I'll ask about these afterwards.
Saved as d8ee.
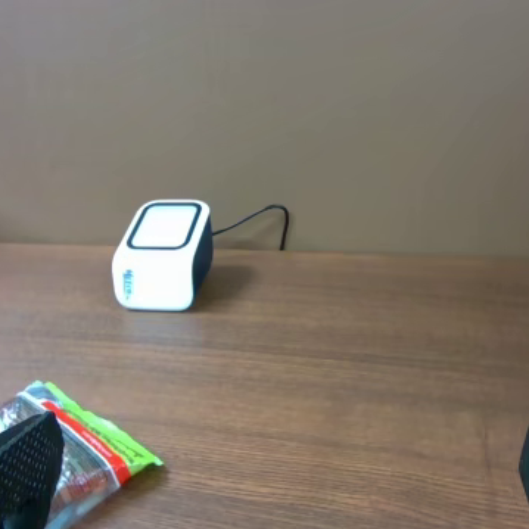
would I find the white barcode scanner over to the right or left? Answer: left
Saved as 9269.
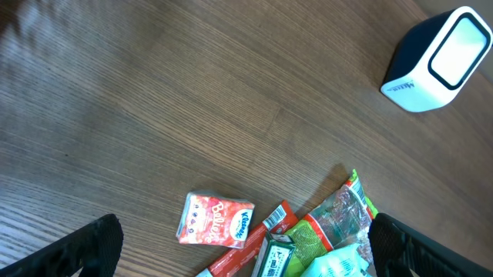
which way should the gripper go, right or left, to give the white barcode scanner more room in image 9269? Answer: left
